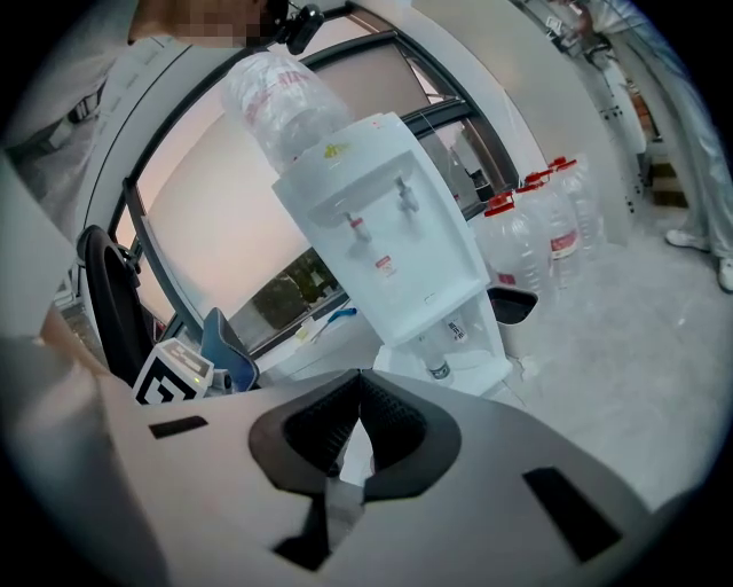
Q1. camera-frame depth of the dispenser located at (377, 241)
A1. about 35.5 cm

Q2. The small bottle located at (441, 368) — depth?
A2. about 48.6 cm

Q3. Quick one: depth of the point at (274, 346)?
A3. about 111.5 cm

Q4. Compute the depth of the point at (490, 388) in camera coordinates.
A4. about 46.8 cm

